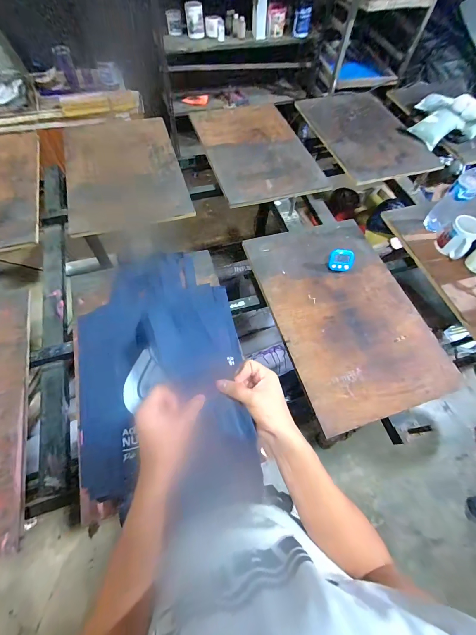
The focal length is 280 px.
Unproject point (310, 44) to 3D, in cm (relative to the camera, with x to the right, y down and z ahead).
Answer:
(51.3, -192.1, 195.5)

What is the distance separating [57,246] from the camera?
999mm

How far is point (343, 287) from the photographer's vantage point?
2.715 ft

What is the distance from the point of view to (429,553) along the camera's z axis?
130.9 cm

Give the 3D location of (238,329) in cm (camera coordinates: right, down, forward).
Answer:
(0.1, 6.4, 144.9)

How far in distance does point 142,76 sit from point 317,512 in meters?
2.723

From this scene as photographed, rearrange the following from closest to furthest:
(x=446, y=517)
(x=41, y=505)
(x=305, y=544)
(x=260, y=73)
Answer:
(x=305, y=544) < (x=41, y=505) < (x=446, y=517) < (x=260, y=73)

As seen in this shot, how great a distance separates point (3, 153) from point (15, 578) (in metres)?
1.756

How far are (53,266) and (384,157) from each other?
54.68 inches

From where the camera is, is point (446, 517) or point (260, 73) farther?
point (260, 73)

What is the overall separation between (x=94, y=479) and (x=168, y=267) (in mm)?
531

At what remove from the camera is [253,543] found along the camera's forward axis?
1.174ft

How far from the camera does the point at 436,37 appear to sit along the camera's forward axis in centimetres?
176.1

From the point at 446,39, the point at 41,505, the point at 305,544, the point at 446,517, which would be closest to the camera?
the point at 305,544

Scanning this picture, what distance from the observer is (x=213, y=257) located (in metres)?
2.071

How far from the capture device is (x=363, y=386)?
68.8 centimetres

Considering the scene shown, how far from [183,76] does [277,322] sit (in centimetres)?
226.8

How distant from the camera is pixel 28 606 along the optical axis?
1.121 meters

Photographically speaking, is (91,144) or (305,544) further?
(91,144)

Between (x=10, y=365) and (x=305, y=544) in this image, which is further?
(x=10, y=365)

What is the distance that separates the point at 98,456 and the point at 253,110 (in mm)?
1483

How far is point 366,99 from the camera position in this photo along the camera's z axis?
135.7 centimetres

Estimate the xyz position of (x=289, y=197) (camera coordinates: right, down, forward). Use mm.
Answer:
(178, -411, 954)
